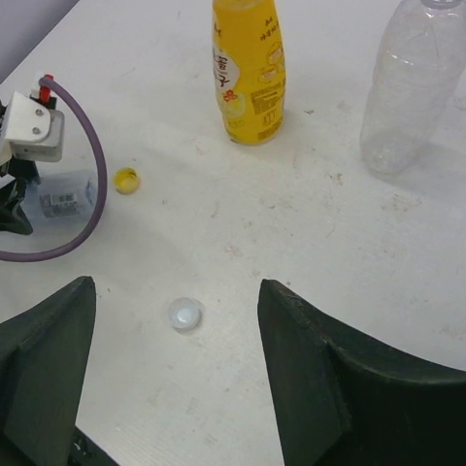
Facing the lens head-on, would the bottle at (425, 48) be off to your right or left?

Left.

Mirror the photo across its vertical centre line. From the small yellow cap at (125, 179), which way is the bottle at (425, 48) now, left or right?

Left.

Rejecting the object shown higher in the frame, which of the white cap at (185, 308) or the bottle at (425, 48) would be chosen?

The white cap.

